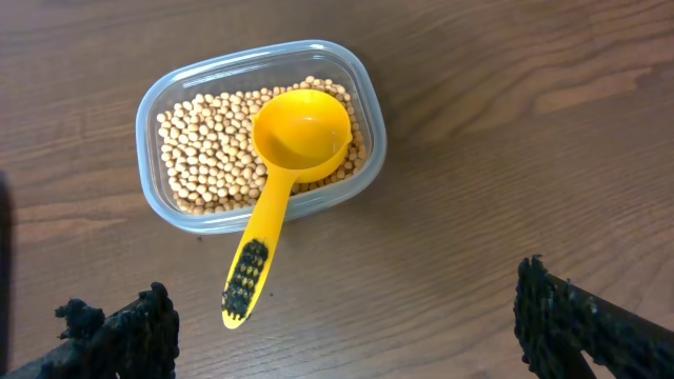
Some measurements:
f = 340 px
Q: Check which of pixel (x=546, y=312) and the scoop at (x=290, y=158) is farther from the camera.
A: the scoop at (x=290, y=158)
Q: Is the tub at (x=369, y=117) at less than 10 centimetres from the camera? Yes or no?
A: no
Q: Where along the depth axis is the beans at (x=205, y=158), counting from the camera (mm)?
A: 237 millimetres
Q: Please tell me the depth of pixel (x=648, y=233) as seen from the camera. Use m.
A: 0.28 metres
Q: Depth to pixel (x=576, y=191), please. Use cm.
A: 29 centimetres
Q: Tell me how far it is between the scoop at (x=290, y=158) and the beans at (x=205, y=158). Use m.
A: 0.06 metres
